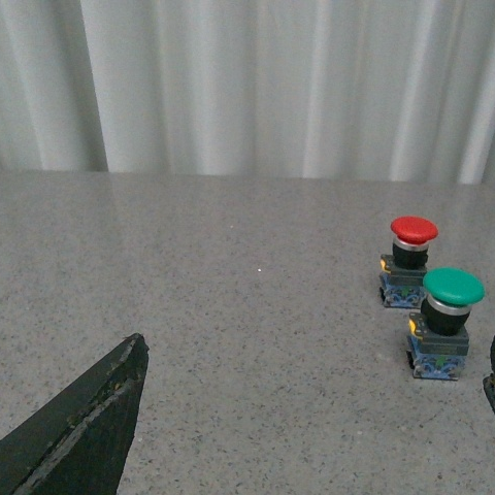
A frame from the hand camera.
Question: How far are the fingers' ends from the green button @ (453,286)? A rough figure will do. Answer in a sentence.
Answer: It's 7 in.

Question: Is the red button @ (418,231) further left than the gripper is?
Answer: no

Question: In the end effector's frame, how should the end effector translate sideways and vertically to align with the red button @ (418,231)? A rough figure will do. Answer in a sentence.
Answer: Shift 4 in right and 3 in down.

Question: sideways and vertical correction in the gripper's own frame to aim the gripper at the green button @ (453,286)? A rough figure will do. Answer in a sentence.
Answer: You'd move 4 in right and 3 in down.

